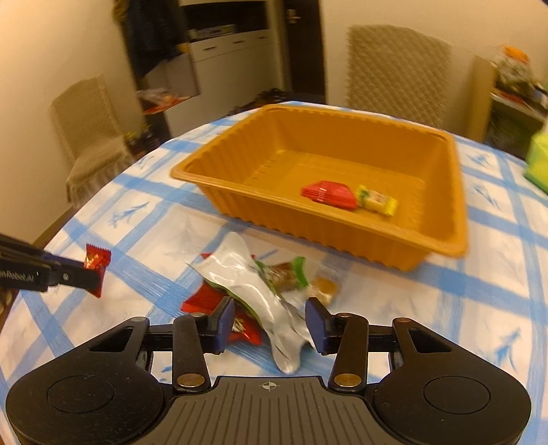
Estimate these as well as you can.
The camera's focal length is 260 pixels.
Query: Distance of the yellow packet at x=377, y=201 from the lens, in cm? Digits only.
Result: 27.2
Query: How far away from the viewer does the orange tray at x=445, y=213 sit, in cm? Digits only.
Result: 19.7
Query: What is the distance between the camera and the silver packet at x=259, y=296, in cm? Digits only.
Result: 18.4
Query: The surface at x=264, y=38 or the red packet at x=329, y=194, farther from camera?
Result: surface at x=264, y=38
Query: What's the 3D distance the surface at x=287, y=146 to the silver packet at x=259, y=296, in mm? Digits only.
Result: 269
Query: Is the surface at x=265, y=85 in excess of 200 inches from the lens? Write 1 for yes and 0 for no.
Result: 0
